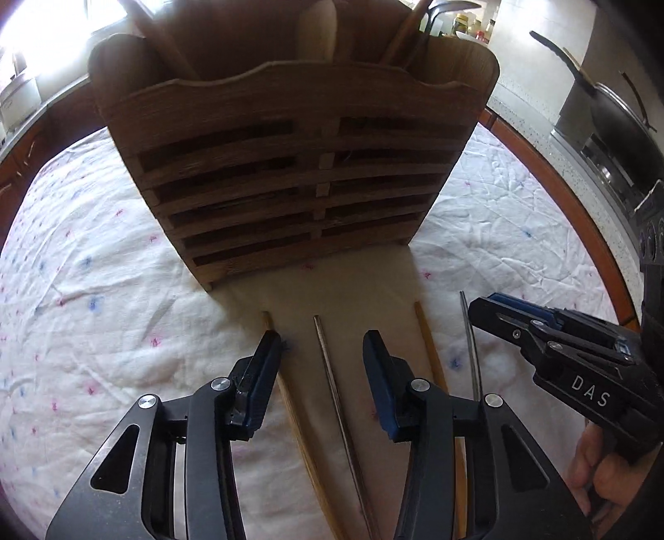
Pixel [158, 150] vs pixel [261, 346]: is the first one nearer the camera?
yes
Do you think pixel [500, 190] or pixel [277, 430] is closer to the camera?
pixel [277, 430]
Assess if pixel [334, 98] is at a larger distance from the camera than pixel [278, 445].
no
What distance is pixel [388, 224] from the camera at (millimeters)? Digits only.
145
